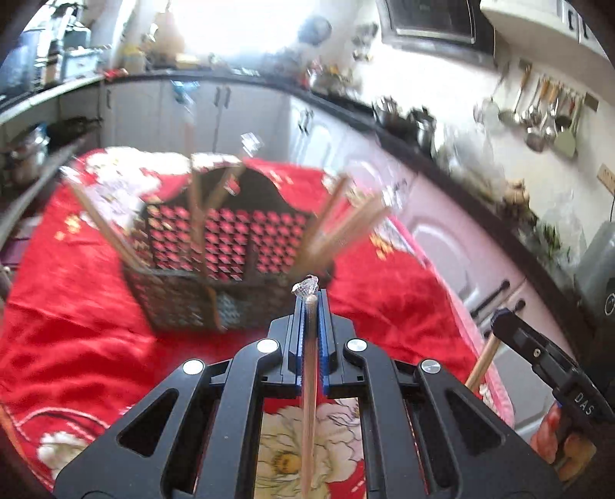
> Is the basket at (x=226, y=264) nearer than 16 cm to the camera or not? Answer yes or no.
no
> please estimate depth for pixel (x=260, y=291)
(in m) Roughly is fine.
0.19 m
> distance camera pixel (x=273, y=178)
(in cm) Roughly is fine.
50 cm
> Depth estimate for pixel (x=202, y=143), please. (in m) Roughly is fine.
1.38 m
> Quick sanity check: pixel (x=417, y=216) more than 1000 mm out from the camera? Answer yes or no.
no
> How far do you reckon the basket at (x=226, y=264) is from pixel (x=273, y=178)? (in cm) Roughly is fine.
30 cm
